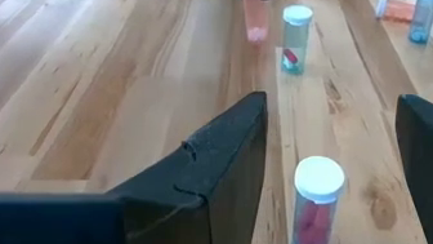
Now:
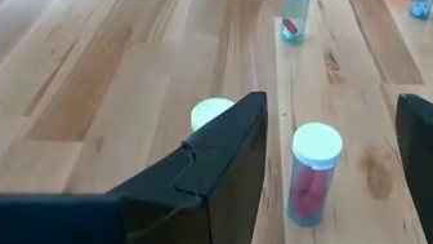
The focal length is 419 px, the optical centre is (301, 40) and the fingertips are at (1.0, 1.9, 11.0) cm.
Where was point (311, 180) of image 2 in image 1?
[314, 214]
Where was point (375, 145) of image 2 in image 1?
[378, 175]
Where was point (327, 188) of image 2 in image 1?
[330, 222]
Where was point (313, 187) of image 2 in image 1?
[317, 221]
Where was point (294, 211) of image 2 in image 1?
out of view
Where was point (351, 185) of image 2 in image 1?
[354, 216]
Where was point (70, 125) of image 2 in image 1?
[75, 164]
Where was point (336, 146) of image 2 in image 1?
[339, 179]
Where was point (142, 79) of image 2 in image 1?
[145, 115]
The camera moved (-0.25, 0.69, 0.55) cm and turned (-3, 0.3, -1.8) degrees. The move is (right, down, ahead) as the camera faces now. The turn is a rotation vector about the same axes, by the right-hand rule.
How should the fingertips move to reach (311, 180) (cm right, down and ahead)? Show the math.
Same point in image 1: (314, 214)
Lens distortion: small
With the camera's turn undone = (314, 214) rotated by (3, -0.3, 1.8) degrees = (307, 189)
Shift in y = 189 - 180 = 9 px, too small to triangulate
Depth: about 22.1 cm
Right of the camera = (x - centre x) * depth / focal length = (311 - 301) * 22.1 / 419 = 0.5 cm
Down from the camera = (y - centre y) * depth / focal length = (180 - 40) * 22.1 / 419 = 7.4 cm
Offset = (right, down, depth) - fingertips = (0.5, 7.4, 22.1) - (1.0, 1.9, 11.0) = (-0.5, 5.5, 11.1) cm
Between the fingers? no
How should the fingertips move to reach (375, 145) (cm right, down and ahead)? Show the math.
Same point in image 1: (378, 175)
Lens distortion: small
With the camera's turn undone = (378, 175) rotated by (3, -0.3, 1.8) degrees = (371, 153)
Shift in y = 153 - 145 = 8 px, too small to triangulate
Depth: about 30.5 cm
Right of the camera = (x - centre x) * depth / focal length = (375 - 301) * 30.5 / 419 = 5.4 cm
Down from the camera = (y - centre y) * depth / focal length = (145 - 40) * 30.5 / 419 = 7.6 cm
Offset = (right, down, depth) - fingertips = (5.4, 7.6, 30.5) - (1.0, 1.9, 11.0) = (4.4, 5.7, 19.5) cm
Between the fingers? no
